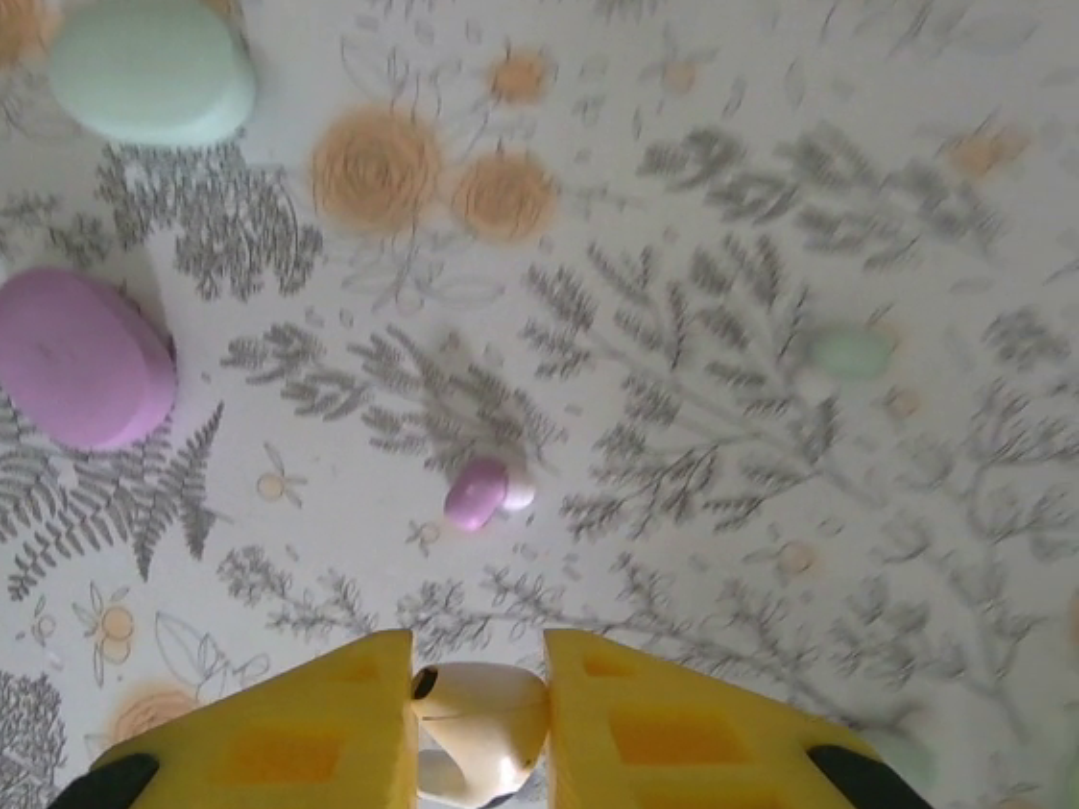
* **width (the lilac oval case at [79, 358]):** 0.061 m
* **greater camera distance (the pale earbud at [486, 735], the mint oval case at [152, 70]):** the mint oval case
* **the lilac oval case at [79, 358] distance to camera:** 0.217 m
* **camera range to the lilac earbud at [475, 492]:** 0.216 m
